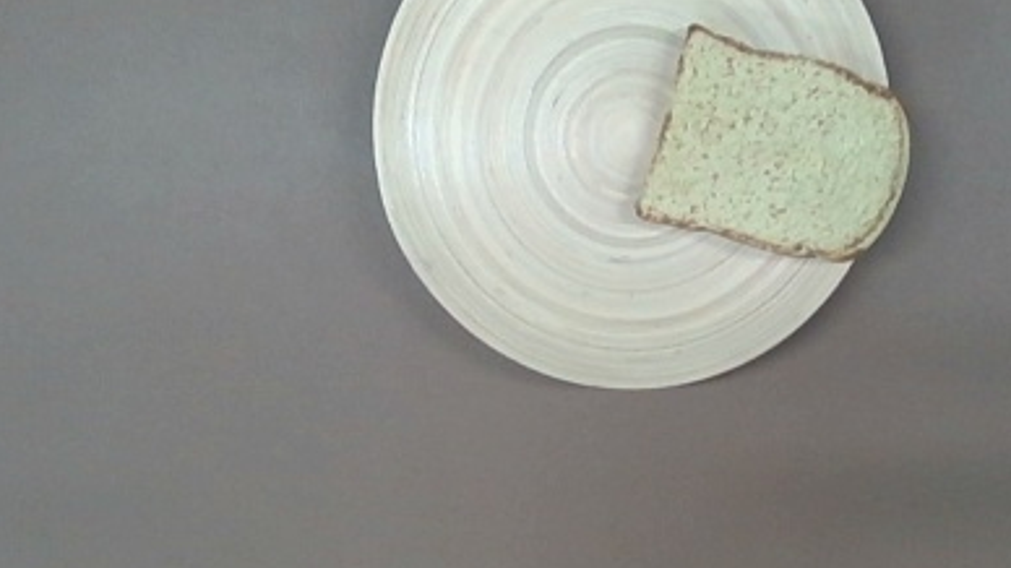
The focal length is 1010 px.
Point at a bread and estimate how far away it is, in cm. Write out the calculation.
Pixel: (780, 147)
Edge pixels: (666, 121), (899, 188)
Apparent size = √((899 − 666)² + (188 − 121)²) = 242 px
Real size ≈ 14.1 cm
Distance from the camera = focal length × real size / apparent size = 1010 × 14.1 / 242 = 58.8 cm
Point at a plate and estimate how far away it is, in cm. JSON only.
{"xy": [532, 50], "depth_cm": 61.0}
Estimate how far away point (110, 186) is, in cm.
64.6
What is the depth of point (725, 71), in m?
0.59
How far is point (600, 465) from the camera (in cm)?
66.2
